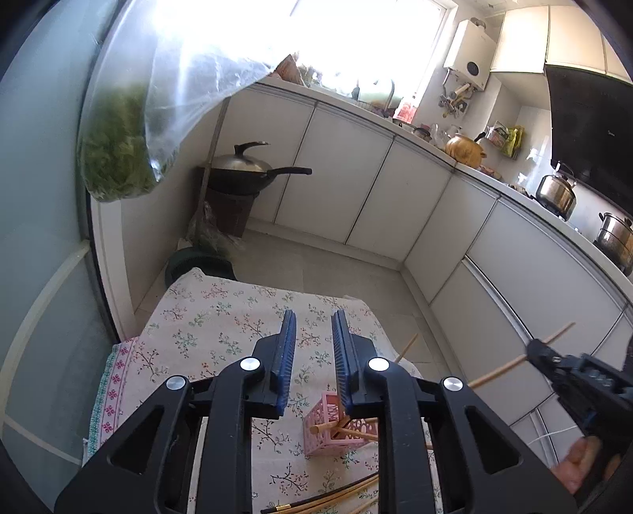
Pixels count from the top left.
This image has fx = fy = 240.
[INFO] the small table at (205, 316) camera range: 16.5 inches
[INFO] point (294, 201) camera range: 46.2 inches
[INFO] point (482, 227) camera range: 34.8 inches
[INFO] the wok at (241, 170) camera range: 30.2 inches
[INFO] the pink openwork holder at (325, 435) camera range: 9.4 inches
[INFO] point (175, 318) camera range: 15.2 inches
